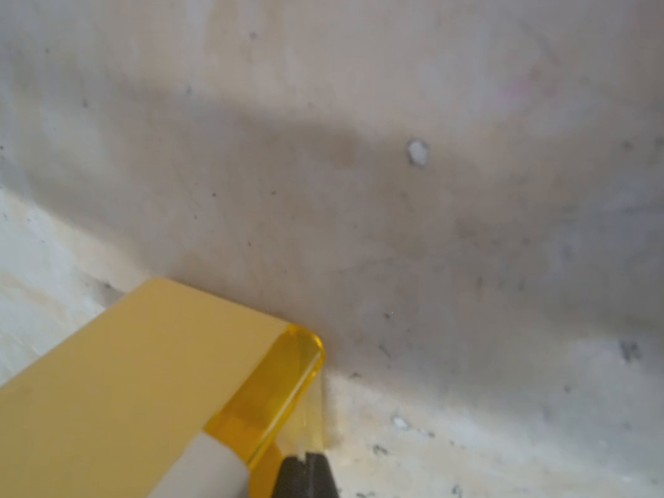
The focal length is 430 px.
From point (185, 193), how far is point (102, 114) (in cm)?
3.0

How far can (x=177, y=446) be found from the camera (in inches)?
3.62

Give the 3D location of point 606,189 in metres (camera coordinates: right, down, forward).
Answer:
(0.044, -0.009, 0.072)

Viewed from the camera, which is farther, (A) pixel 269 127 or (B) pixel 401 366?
(B) pixel 401 366

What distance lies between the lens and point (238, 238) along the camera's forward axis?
0.366 feet

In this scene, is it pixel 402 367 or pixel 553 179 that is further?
pixel 402 367

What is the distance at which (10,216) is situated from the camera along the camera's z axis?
0.548ft

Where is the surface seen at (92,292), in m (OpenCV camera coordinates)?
(-0.090, 0.015, 0.157)

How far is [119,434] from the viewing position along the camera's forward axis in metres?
0.093

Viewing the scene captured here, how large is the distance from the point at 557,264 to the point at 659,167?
2.2 cm

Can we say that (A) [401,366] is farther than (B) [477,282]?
Yes

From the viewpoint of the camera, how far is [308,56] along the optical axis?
0.261 ft

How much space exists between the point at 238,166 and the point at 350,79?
0.114 ft

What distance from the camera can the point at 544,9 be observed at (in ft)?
0.206

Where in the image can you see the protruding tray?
(272, 390)

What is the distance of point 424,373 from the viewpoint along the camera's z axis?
111 millimetres

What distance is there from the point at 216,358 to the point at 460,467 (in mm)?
71

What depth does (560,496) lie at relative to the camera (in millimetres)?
113
